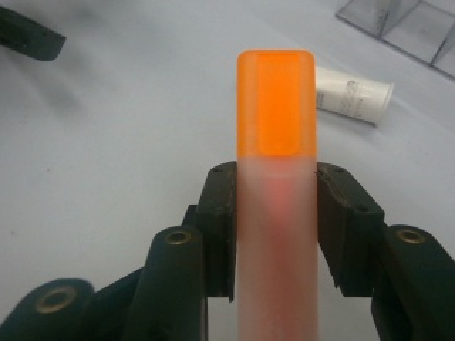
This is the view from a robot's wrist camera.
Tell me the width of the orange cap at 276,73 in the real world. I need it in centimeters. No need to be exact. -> 2 centimeters.
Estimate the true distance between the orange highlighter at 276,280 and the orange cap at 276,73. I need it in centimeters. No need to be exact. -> 6 centimeters.
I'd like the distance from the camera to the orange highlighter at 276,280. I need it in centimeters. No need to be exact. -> 8 centimeters.
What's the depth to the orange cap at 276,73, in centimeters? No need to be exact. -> 9 centimeters.
